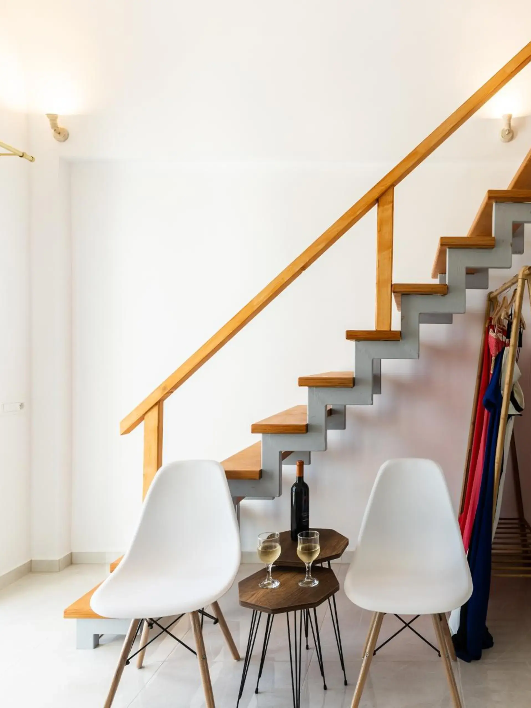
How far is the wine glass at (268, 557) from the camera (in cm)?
207.8
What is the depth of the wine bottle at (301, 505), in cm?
250.8
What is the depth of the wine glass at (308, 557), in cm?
207.4
